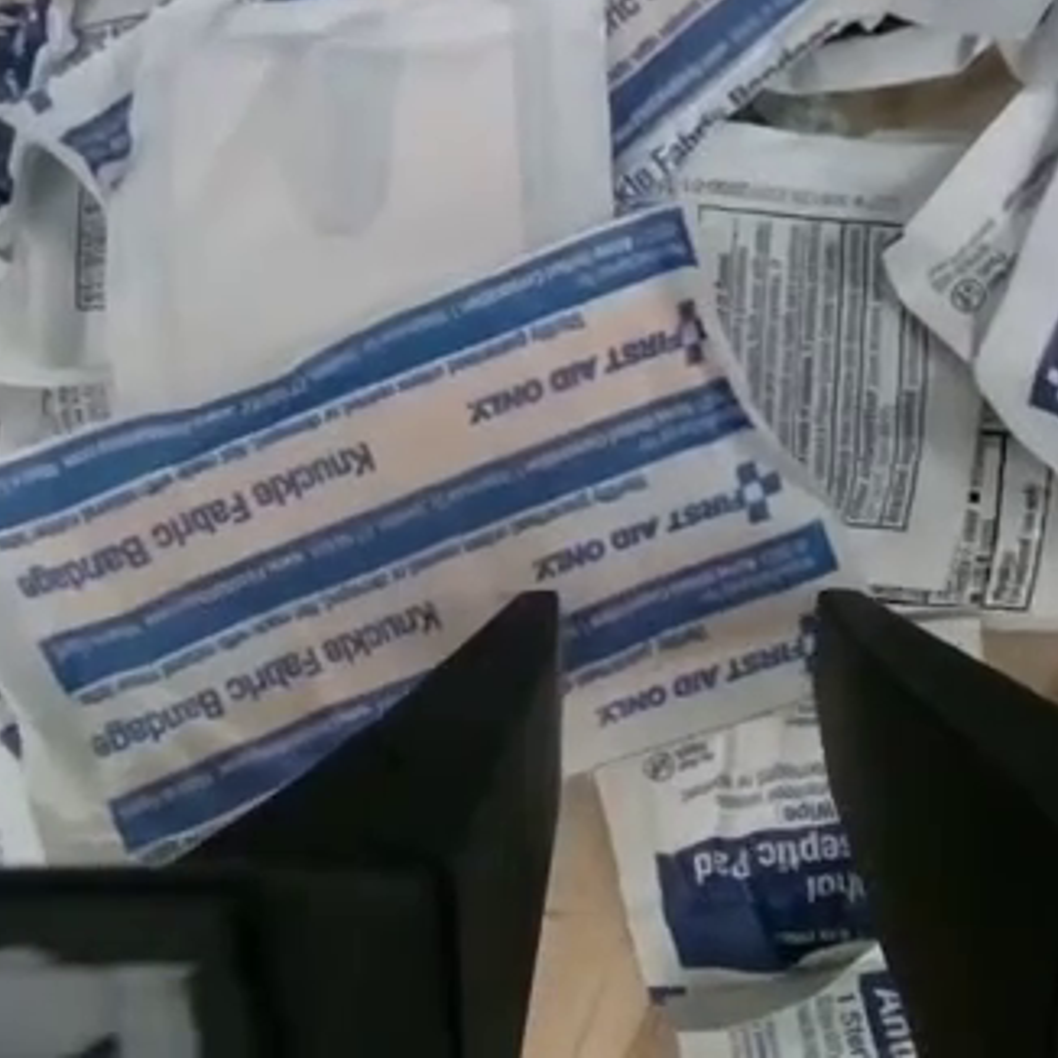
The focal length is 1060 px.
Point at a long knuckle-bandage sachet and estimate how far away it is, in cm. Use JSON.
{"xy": [361, 507], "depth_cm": 11.0}
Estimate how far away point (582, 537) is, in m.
0.108
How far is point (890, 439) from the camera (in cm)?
12.0
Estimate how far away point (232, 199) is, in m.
0.116
